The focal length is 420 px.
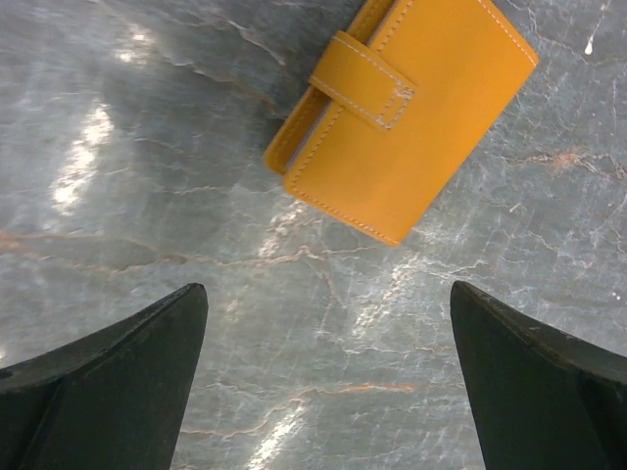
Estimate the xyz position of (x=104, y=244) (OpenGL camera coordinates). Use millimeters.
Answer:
(-88, -4, -183)

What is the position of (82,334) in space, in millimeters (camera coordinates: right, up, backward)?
(-106, -46, -199)

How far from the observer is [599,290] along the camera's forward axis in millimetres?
281

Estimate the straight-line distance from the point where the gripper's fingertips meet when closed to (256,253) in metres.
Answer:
0.063

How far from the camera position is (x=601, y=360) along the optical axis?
7.7 centimetres

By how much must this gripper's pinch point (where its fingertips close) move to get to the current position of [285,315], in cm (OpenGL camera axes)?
(-1.9, -2.3, -7.4)

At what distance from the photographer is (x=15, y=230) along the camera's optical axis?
0.562 feet

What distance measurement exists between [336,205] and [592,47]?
14.9 centimetres

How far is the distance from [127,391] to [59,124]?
113 millimetres

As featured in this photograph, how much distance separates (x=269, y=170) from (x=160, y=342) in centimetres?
9.7

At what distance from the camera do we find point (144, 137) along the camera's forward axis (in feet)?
0.551

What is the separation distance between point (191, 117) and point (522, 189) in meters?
0.173

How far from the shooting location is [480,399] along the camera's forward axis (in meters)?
0.116

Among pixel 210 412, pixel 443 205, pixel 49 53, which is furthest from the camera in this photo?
pixel 210 412

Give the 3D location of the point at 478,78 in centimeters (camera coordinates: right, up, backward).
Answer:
(6.7, 6.4, -16.9)

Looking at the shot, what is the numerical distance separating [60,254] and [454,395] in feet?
0.830

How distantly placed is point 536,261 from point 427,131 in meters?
0.132

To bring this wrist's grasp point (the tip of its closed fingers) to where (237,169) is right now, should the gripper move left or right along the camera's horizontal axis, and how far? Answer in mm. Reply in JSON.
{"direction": "left", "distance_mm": 37}

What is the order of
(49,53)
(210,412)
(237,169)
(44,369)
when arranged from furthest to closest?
(210,412) → (237,169) → (49,53) → (44,369)

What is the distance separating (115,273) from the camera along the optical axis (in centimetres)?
18.9

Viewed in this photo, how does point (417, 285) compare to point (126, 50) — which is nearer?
point (126, 50)

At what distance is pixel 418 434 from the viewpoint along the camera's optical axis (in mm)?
299

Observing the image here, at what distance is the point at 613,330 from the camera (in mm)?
306

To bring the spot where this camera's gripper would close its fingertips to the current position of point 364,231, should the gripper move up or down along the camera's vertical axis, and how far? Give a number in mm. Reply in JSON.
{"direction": "up", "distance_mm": 21}

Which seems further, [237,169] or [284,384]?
[284,384]

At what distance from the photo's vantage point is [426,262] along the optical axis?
231 millimetres

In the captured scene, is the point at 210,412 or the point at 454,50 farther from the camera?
the point at 210,412
